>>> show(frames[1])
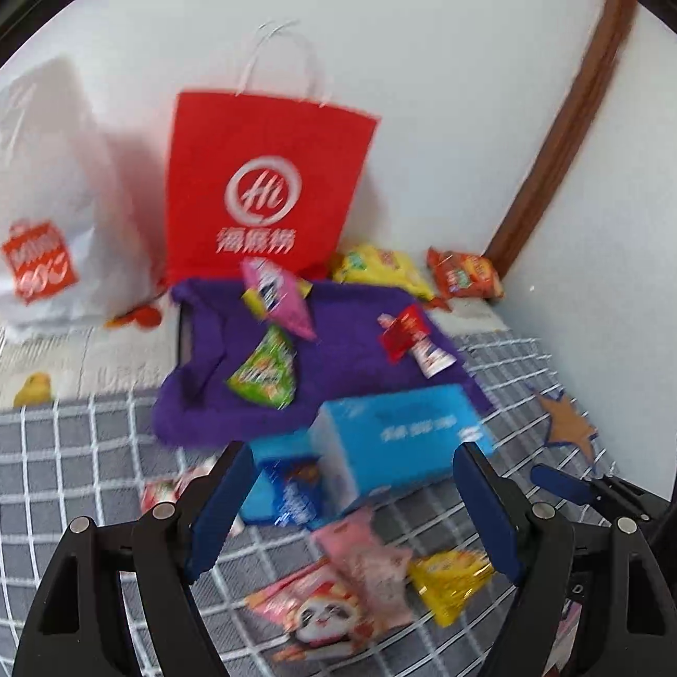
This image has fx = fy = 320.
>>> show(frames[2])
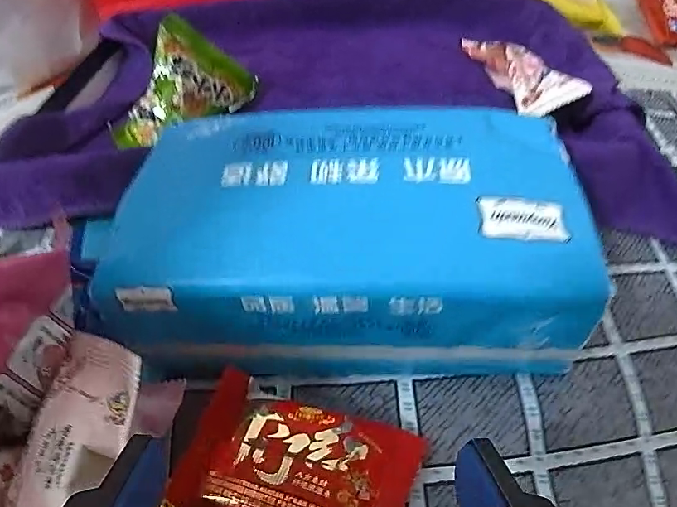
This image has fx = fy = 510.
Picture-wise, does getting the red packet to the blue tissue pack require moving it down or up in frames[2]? up
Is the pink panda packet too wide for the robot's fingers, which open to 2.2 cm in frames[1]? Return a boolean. true
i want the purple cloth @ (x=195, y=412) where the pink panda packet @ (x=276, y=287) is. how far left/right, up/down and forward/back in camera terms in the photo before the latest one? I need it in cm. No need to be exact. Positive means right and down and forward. (4, -12, 11)
